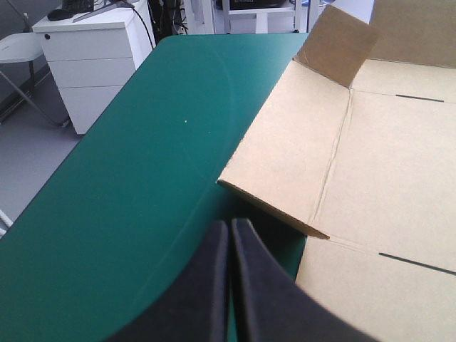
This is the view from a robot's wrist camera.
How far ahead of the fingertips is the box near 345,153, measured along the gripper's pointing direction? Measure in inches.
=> Approximately 11.1 in.
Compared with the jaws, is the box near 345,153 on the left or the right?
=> Right.
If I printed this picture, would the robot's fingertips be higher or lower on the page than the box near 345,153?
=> Lower.
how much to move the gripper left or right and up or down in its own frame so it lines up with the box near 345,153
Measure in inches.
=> Right by 5.5 in, down by 2.9 in.
